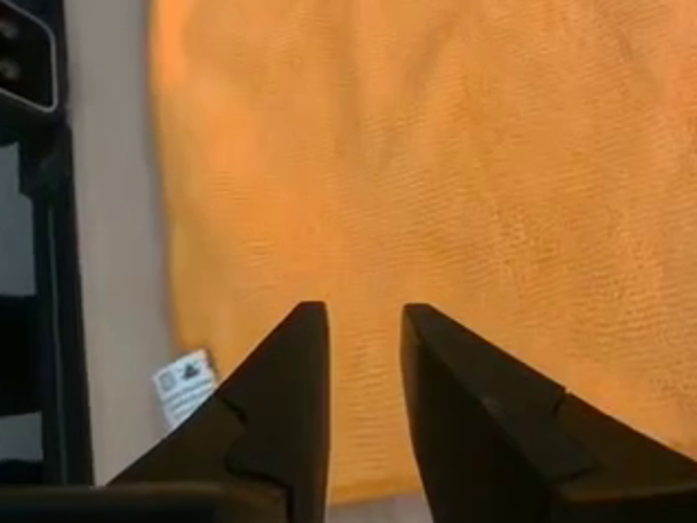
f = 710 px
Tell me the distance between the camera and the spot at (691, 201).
That's 7.1 inches.
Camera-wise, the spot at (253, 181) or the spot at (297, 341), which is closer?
Looks like the spot at (297, 341).
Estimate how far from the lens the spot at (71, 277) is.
9.9 inches.
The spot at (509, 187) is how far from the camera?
7.8 inches.
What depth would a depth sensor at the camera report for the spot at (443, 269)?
The camera is 7.9 inches from the spot at (443, 269).
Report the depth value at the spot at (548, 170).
Close to 7.7 inches.
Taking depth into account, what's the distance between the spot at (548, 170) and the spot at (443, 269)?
Best guess: 1.5 inches.
